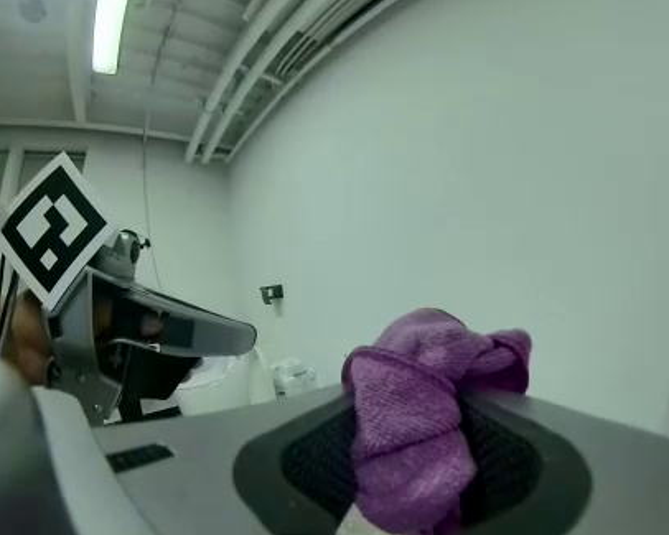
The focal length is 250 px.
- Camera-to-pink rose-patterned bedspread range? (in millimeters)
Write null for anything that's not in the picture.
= null
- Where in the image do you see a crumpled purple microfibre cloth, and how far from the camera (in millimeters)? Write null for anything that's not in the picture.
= (412,448), 71 mm
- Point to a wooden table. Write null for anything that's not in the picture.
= null
